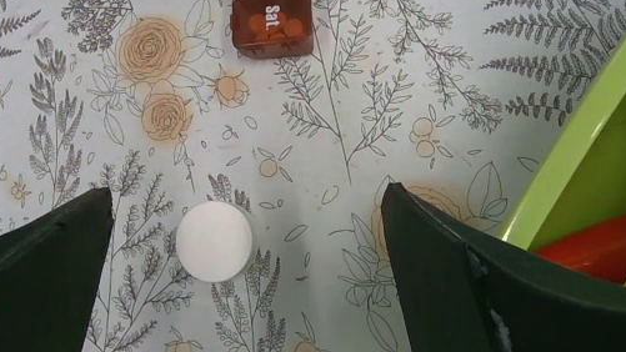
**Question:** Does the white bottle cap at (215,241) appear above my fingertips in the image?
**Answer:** No.

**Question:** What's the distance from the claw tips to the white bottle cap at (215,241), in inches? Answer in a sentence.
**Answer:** That's about 3.6 inches.

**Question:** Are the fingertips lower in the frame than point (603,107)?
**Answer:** Yes.

